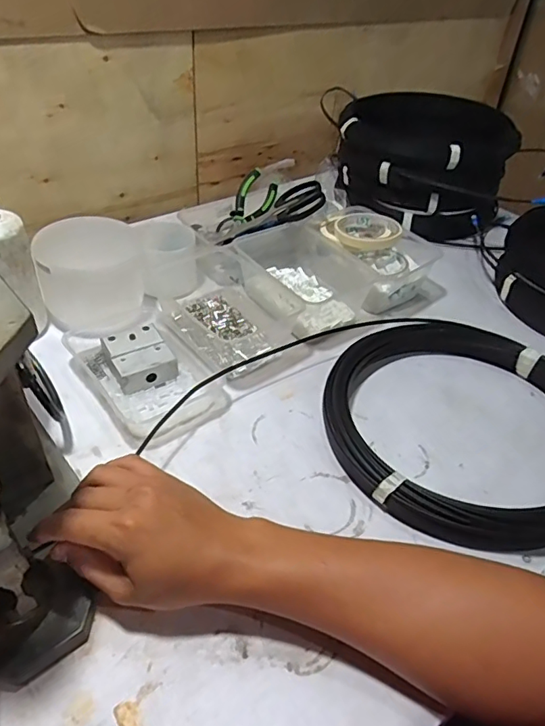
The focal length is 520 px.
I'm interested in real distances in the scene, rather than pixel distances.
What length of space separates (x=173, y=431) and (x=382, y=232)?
41.0 centimetres

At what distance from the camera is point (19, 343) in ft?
0.910

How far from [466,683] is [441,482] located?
0.197m

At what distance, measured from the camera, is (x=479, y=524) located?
1.361ft

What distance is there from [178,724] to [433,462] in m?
0.310

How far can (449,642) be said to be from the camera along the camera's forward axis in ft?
1.045

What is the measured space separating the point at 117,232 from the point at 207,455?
12.17 inches

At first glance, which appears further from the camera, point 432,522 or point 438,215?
point 438,215

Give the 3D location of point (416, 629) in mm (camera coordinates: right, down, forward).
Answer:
(90, 167, 323)

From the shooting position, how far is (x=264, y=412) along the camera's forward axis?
0.550 meters

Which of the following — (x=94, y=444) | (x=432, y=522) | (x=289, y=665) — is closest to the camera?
(x=289, y=665)

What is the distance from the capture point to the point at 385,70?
47.16 inches

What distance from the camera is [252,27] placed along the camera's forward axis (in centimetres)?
90.5

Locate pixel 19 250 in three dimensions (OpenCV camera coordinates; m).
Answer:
(-0.267, -0.119, 0.545)

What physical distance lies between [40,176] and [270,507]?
2.219 ft

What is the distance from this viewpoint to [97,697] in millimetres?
338

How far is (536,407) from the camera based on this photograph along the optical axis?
0.571 meters

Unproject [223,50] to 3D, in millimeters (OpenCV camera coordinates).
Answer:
(-86, -551, 909)

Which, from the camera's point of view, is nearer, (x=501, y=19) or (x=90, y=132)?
(x=90, y=132)

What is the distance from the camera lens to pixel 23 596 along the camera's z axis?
34.1 centimetres

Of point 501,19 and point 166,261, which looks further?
point 501,19

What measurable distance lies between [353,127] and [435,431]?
1.761ft

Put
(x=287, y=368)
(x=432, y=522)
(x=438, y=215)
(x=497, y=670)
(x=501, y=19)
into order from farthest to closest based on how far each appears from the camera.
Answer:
1. (x=501, y=19)
2. (x=438, y=215)
3. (x=287, y=368)
4. (x=432, y=522)
5. (x=497, y=670)
